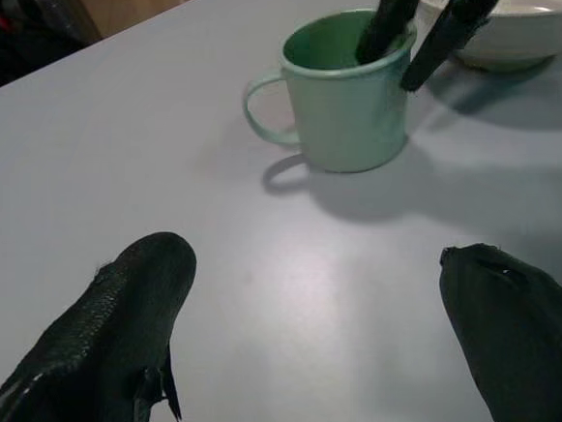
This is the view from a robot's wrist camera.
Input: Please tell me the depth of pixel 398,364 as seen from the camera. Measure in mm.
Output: 205
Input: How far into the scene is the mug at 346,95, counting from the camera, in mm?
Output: 231
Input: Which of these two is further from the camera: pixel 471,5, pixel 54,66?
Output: pixel 54,66
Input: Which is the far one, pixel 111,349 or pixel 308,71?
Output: pixel 308,71
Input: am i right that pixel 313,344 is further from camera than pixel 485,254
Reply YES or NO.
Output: YES.
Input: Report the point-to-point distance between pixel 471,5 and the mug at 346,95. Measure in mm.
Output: 74
